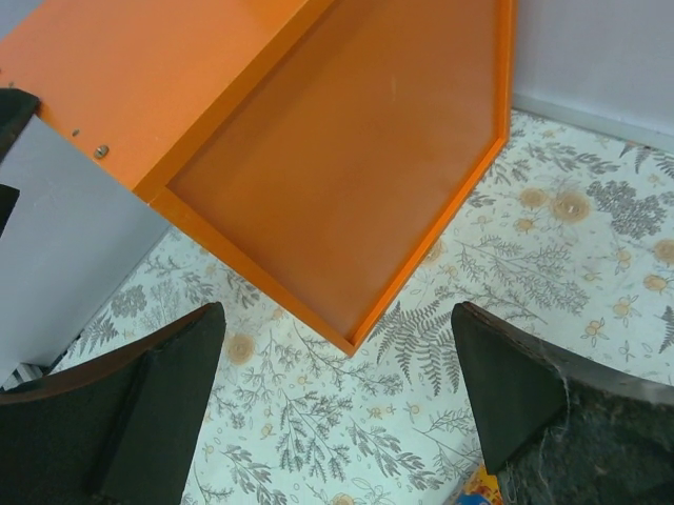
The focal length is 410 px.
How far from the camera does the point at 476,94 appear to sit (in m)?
0.419

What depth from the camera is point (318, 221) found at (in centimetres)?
31.1

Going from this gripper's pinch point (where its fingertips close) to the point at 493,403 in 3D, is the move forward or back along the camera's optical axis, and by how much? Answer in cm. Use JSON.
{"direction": "back", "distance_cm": 3.9}

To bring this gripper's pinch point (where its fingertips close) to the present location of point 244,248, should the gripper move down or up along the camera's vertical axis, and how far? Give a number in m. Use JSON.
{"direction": "up", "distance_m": 0.024}

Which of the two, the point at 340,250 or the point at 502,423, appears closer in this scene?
the point at 502,423

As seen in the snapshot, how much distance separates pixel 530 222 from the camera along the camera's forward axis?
481mm

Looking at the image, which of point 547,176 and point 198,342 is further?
point 547,176

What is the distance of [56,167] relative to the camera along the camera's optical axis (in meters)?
0.548

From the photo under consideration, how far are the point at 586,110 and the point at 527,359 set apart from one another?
0.550m

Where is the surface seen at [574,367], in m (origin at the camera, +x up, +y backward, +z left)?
(-0.023, -0.084, -0.048)

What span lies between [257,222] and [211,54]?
0.097 m

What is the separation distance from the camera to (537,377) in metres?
0.085

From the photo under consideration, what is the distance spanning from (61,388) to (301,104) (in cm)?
20.3

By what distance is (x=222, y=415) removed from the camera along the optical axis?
1.632 feet

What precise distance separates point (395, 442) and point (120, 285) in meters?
0.488

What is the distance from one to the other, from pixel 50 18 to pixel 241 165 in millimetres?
206

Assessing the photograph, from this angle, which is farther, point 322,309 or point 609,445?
point 322,309

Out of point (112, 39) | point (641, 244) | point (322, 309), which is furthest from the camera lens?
point (641, 244)

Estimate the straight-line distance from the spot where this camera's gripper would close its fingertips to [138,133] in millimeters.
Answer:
135

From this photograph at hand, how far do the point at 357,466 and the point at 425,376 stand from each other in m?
0.118

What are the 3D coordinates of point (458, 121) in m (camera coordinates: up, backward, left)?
(0.138, -0.417, -0.120)

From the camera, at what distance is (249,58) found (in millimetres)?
198

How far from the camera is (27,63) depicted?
272mm

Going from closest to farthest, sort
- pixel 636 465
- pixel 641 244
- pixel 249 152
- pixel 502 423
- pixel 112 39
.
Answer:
pixel 636 465
pixel 502 423
pixel 249 152
pixel 112 39
pixel 641 244

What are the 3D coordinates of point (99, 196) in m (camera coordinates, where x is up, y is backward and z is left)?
(0.091, -0.609, 0.359)

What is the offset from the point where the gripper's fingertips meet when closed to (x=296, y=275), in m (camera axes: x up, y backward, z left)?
(0.005, -0.173, 0.034)

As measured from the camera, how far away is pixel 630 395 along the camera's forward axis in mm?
64
